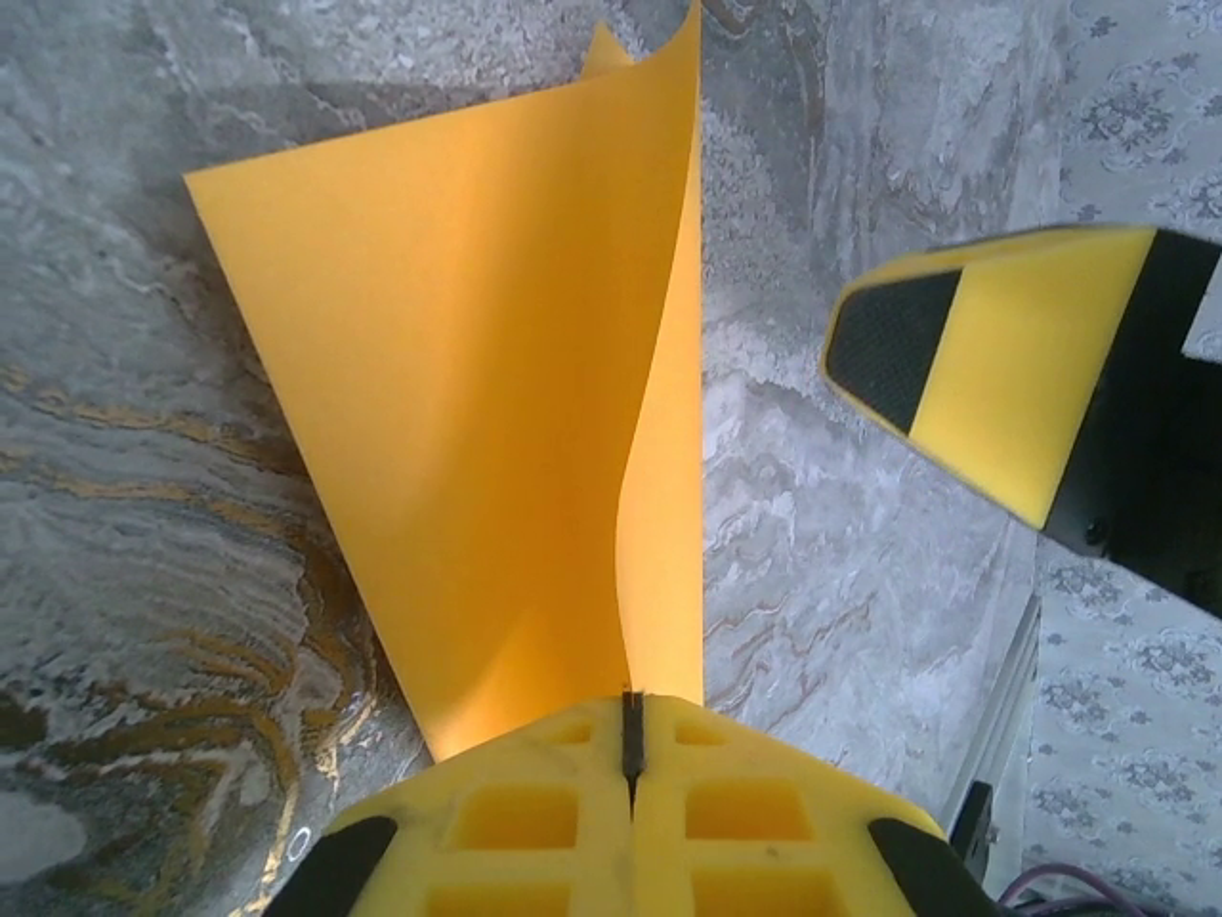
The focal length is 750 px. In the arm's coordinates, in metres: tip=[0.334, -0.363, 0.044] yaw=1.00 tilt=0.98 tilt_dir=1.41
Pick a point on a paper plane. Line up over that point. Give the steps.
Paper plane: at (480, 383)
Going straight down, the gripper lands at: (508, 698)
Gap right in the image ≈ -0.004 m
Gap up in the image ≈ 0.045 m
Image right, in the arm's axes = (cos(yaw), sin(yaw)) = (cos(1.00), sin(1.00)) = (0.540, 0.841)
Image up, in the arm's axes = (-sin(yaw), cos(yaw)) = (-0.841, 0.540)
Move = gap right · image right + gap up · image up = -0.004 · (0.540, 0.841) + 0.045 · (-0.841, 0.540) = (-0.040, 0.021) m
Target = tip + move = (0.334, -0.363) + (-0.040, 0.021) = (0.294, -0.342) m
Length of the move = √((-0.040)² + 0.021²) = 0.045 m
Lined up to begin with (within 0.02 m)? 0.045 ≥ 0.02, so no
